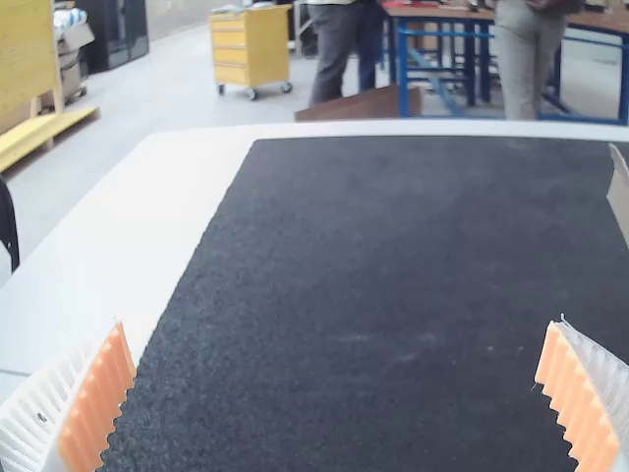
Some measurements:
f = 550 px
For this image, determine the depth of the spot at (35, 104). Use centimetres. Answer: 386.4 cm.
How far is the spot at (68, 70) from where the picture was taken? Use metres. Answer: 4.535 m.
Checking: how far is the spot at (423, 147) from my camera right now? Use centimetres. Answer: 88.8 cm.
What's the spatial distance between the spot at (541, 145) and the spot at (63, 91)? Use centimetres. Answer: 495.4 cm.
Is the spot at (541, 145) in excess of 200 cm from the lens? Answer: No.
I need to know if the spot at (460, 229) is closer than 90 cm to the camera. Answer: Yes.
